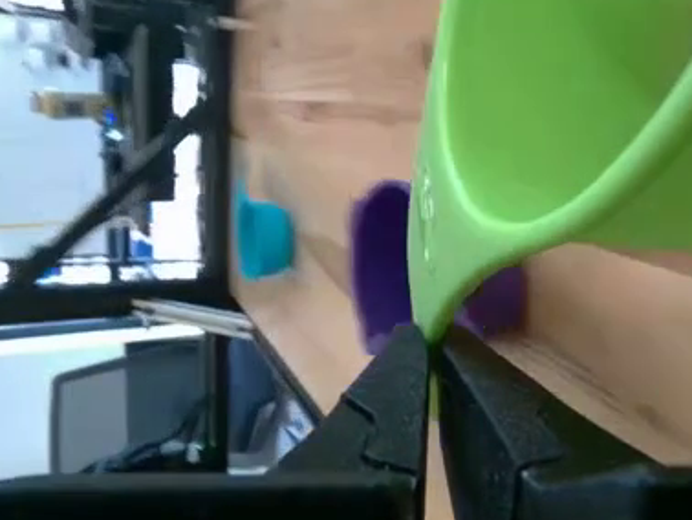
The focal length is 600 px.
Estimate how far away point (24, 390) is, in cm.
322.9
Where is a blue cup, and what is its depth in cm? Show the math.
Pixel: (262, 218)
Endpoints: (264, 202), (264, 275)
Size in pixels = 275 − 202 = 73 px
Physical size ≈ 6.0 cm
Distance = focal length × physical size / size in pixels = 600 × 6.0 / 73 = 49.3 cm
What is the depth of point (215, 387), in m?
0.759
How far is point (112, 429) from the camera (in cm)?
212.3
